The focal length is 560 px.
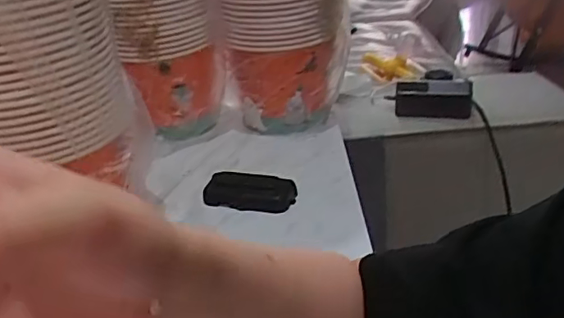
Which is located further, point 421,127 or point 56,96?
point 421,127

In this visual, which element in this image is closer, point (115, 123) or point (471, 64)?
point (115, 123)

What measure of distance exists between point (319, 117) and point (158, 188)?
24.9 centimetres

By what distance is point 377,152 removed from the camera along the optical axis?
3.007 ft

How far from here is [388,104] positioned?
3.323 ft

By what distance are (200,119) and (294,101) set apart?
0.136 meters

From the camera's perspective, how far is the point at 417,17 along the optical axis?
2143mm

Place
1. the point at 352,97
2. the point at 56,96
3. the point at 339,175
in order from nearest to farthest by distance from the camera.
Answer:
the point at 56,96 < the point at 339,175 < the point at 352,97

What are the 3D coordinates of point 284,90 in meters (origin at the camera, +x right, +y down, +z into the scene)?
(0.003, -0.092, 0.748)

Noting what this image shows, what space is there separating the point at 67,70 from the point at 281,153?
0.349 meters

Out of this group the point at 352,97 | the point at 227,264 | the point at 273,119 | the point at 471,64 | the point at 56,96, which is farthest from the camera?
the point at 471,64

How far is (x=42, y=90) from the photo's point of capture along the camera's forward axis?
46.5cm

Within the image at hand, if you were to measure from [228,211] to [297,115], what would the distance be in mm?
202

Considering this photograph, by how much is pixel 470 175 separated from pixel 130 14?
0.645 metres

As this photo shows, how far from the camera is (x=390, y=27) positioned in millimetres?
2046

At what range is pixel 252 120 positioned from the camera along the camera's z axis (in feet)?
2.630

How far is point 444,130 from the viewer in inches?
37.50

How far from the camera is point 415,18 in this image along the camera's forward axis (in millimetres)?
2135

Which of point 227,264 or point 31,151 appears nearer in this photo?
point 227,264

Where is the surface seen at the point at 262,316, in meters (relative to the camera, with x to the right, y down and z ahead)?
(-0.010, 0.083, 0.293)

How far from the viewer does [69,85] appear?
47.7 cm

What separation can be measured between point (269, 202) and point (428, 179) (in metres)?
0.443

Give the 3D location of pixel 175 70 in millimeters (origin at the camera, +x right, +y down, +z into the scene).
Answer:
(-143, -119, 743)
